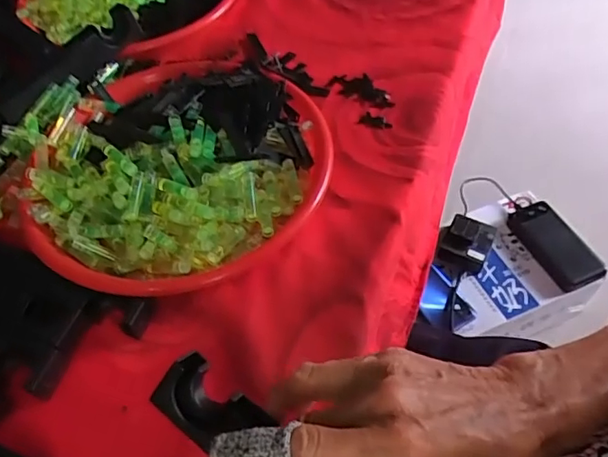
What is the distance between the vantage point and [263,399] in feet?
1.196

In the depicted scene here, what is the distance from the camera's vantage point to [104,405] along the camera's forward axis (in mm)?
367

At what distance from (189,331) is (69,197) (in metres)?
0.151

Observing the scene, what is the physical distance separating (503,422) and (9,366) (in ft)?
1.009

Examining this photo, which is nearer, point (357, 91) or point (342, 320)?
point (342, 320)

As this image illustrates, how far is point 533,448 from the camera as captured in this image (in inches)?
10.16

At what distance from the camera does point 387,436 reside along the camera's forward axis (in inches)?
9.50

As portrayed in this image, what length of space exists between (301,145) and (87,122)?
198 millimetres

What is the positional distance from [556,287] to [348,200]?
0.523 metres

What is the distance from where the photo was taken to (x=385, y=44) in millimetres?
580

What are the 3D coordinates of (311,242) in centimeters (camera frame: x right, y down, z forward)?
(0.6, 1.1, 42.5)

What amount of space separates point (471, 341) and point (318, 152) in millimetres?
215

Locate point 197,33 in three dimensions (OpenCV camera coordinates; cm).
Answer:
(-11.0, -20.3, 57.3)

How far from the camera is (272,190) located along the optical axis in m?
0.449

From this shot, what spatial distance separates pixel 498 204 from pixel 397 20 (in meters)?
0.455

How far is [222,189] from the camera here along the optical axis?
1.420ft

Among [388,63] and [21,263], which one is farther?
[388,63]

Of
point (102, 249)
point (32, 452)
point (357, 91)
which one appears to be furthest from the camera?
point (357, 91)

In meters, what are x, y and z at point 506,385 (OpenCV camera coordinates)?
(0.103, 0.080, 0.280)

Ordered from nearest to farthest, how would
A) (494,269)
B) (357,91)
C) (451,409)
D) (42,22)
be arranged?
(451,409), (357,91), (42,22), (494,269)

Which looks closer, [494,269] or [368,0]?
[368,0]

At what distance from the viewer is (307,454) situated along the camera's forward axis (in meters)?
0.245

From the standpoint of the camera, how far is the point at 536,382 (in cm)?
28.1
